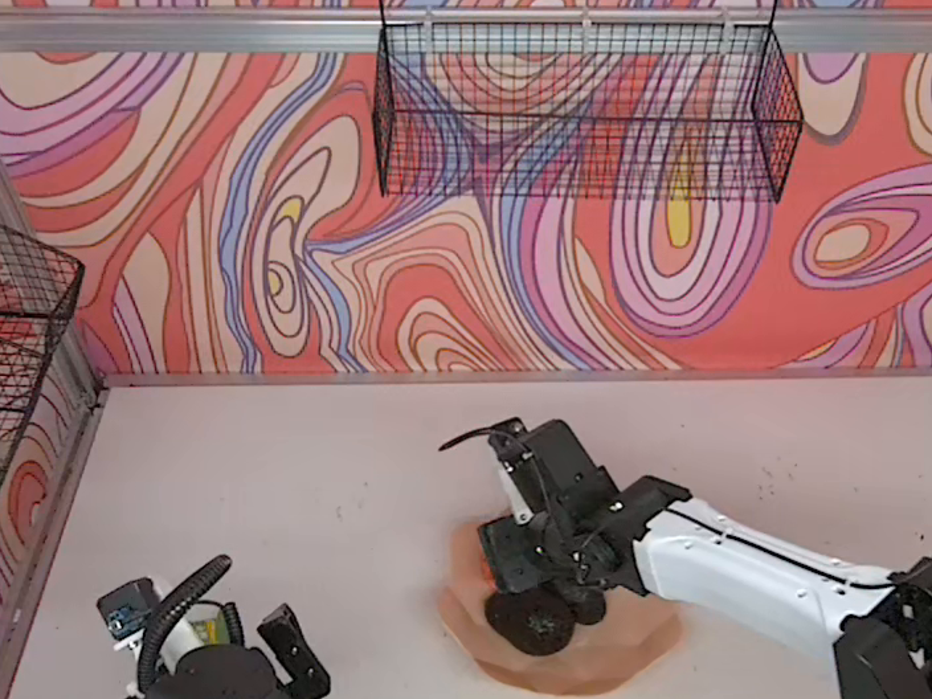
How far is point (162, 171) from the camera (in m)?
1.049
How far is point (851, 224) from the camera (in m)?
1.129
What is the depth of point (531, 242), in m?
1.133
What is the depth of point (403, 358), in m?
1.256
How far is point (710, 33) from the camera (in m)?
0.908
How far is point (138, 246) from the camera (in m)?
1.124
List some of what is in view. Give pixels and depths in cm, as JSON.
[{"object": "back wire basket", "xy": [644, 88], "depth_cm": 100.0}]
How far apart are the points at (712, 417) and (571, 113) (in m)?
0.414
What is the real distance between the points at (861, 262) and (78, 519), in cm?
96.2
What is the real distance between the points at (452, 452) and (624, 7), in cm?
48.5
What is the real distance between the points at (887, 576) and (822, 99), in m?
0.628
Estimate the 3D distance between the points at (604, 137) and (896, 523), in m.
0.550
